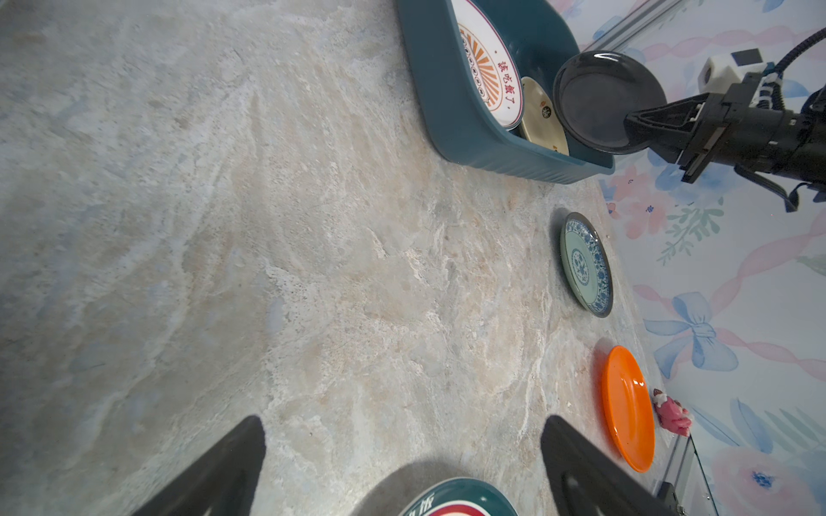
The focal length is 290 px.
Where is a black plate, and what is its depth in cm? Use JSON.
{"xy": [603, 84], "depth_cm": 39.3}
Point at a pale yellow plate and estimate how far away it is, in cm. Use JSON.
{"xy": [540, 126], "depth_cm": 46.0}
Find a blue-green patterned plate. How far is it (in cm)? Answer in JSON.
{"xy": [457, 497], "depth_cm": 19.8}
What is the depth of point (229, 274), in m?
0.159
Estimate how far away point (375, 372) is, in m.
0.199
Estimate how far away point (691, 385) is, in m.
0.570
